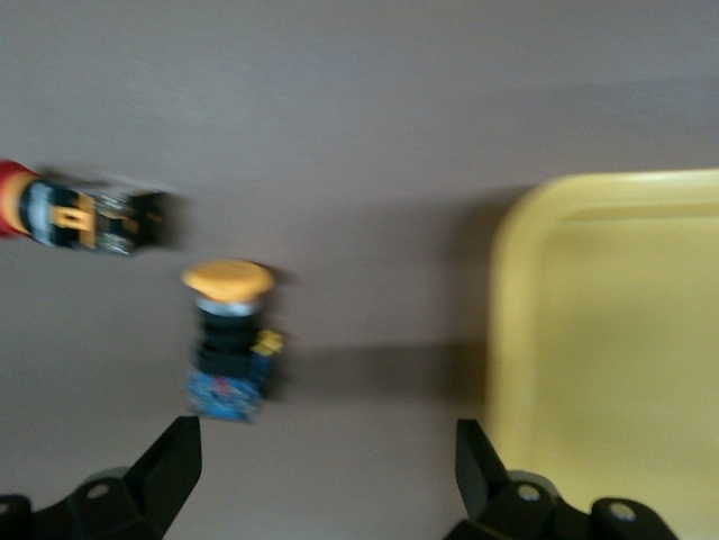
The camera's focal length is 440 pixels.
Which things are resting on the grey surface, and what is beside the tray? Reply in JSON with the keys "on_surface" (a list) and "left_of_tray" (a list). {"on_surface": ["object with a red end", "object with a yellow-orange end", "yellow tray"], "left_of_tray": ["object with a red end", "object with a yellow-orange end"]}
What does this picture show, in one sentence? It shows a gripper's black fingers over a grey surface with two small dark-bodied parts and a yellow tray.
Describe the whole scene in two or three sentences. Two small objects with dark, mostly cylindrical bodies lie on a plain grey surface, one with a red end and the other with a yellow-orange end. A yellow tray with rounded corners is on the right, partly out of view. Two black gripper fingers reach in from the bottom, and the picture is somewhat blurred.
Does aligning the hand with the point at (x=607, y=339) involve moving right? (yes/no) Yes.
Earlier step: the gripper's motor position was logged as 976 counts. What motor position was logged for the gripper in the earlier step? The logged motor position was 976 counts.
